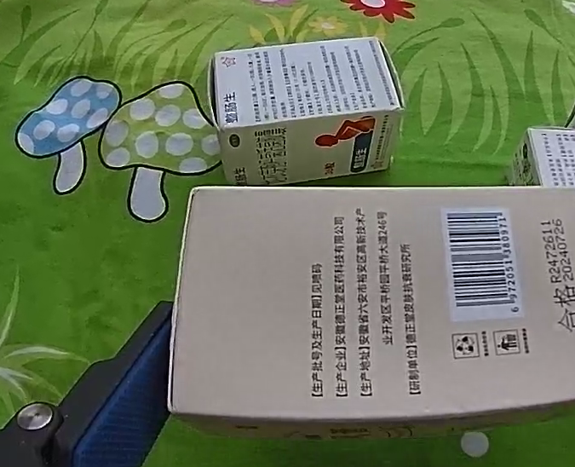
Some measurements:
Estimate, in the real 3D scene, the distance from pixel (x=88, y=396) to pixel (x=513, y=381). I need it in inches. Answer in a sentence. A string stretched from pixel (x=88, y=396) to pixel (x=513, y=381) would measure 3.0in.
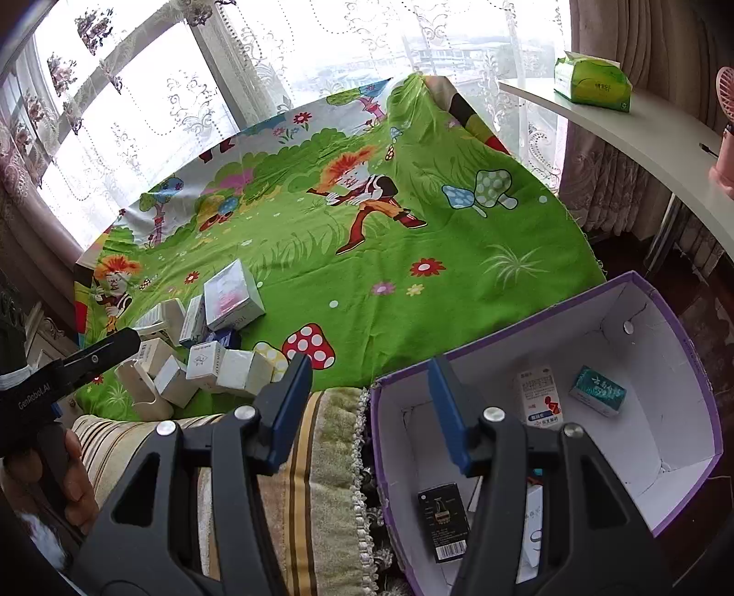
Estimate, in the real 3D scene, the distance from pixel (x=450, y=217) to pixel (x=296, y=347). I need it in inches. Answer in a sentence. A string stretched from pixel (x=450, y=217) to pixel (x=296, y=347) would measure 8.9in.
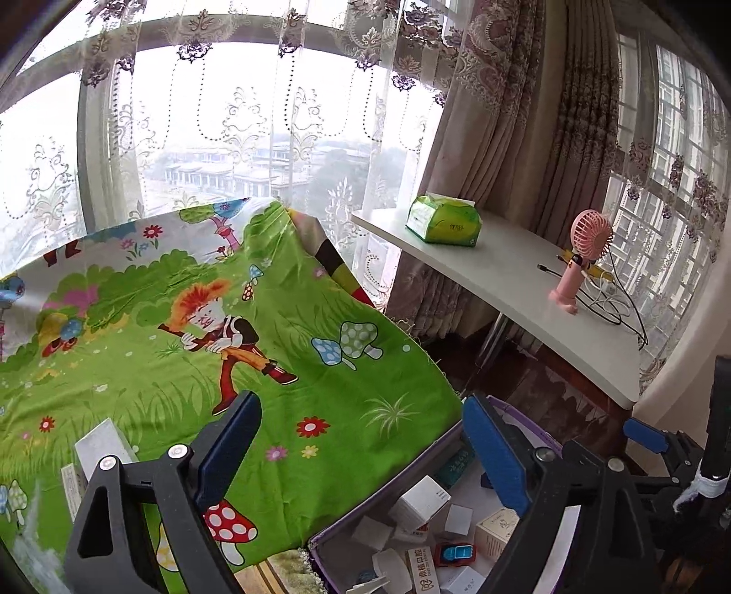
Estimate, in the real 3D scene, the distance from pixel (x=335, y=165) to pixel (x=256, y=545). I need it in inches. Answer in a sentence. A string stretched from pixel (x=335, y=165) to pixel (x=256, y=545) would measure 30.4in.
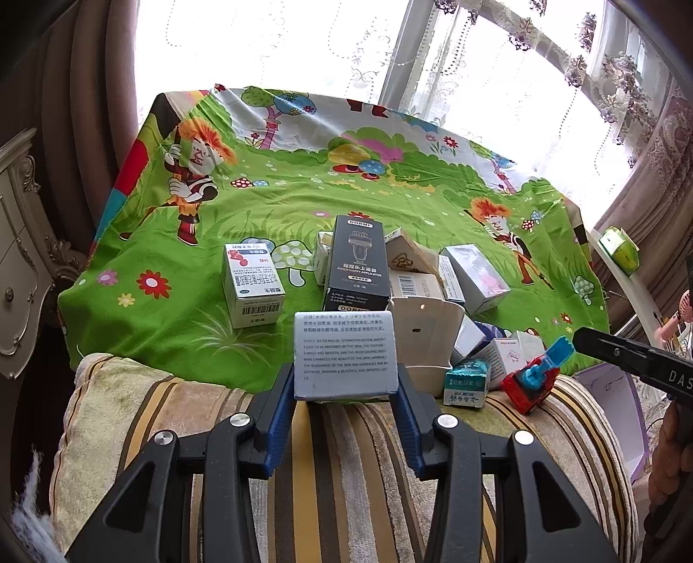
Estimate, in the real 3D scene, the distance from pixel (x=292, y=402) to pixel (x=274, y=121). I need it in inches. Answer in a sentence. A string stretched from pixel (x=292, y=402) to pixel (x=274, y=121) would measure 22.2in.
